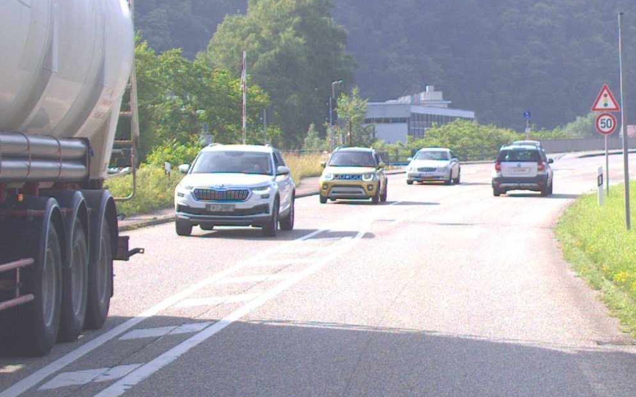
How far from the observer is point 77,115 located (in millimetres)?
18665

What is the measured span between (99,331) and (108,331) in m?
0.18

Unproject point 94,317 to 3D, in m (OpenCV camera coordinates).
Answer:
(-1.87, 0.98, 18.30)

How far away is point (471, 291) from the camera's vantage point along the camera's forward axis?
2313 centimetres

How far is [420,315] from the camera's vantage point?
65.7 feet

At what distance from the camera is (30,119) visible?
55.1ft

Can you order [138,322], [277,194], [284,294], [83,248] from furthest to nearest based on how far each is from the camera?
[277,194] → [284,294] → [138,322] → [83,248]

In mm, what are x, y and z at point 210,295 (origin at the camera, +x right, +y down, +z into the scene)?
(-1096, 987, 22495)

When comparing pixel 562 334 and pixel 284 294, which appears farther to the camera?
pixel 284 294

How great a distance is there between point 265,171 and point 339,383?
25.9m

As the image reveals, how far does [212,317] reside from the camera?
19555 mm

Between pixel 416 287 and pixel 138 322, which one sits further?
pixel 416 287

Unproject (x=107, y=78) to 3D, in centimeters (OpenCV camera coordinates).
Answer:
(-182, -103, 1897)

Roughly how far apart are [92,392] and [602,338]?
222 inches

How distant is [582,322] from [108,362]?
17.6ft

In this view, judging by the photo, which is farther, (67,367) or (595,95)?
(595,95)

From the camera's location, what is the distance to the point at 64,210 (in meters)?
17.1

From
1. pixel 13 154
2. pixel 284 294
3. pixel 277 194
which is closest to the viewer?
pixel 13 154

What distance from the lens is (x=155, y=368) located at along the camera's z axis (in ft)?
49.6

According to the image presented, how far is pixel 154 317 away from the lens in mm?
19612

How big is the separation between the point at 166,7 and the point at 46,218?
5.57m

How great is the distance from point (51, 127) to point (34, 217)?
2.31ft

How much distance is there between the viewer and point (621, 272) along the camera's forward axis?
25249mm
